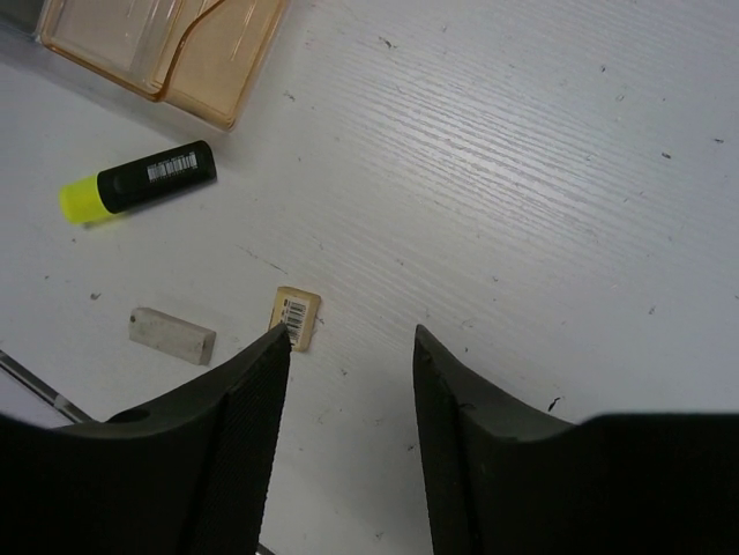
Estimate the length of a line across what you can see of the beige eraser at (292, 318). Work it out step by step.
Physical size ≈ 2.4 cm
Edge pixels: (271, 313), (313, 324)
Apparent size = √((313 − 271)² + (324 − 313)²) = 43 px
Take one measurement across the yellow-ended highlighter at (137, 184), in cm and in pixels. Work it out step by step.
Physical size ≈ 2.5 cm
Edge pixels: (130, 163), (144, 202)
Apparent size = √((144 − 130)² + (202 − 163)²) = 41 px
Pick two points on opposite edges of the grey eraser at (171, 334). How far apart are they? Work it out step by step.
Physical size ≈ 2.2 cm
Edge pixels: (165, 352), (177, 318)
Apparent size = √((177 − 165)² + (352 − 318)²) = 36 px
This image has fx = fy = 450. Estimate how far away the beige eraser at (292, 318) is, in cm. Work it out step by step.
Distance from the camera = focal length × physical size ÷ apparent size = 450 × 2.4 ÷ 43 = 25.1 cm
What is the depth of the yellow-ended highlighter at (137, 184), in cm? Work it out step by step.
Distance from the camera = focal length × physical size ÷ apparent size = 450 × 2.5 ÷ 41 = 27.4 cm
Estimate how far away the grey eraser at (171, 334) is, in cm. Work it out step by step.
Distance from the camera = focal length × physical size ÷ apparent size = 450 × 2.2 ÷ 36 = 27.5 cm
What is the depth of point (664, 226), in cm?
21.3
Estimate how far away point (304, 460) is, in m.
0.266
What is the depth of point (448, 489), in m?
0.085
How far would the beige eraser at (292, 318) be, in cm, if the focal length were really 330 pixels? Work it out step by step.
Distance from the camera = focal length × physical size ÷ apparent size = 330 × 2.4 ÷ 43 = 18.4 cm
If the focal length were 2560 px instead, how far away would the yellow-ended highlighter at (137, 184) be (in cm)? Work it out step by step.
Distance from the camera = focal length × physical size ÷ apparent size = 2560 × 2.5 ÷ 41 = 156.1 cm
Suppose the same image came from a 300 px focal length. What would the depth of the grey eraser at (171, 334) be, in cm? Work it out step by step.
Distance from the camera = focal length × physical size ÷ apparent size = 300 × 2.2 ÷ 36 = 18.3 cm
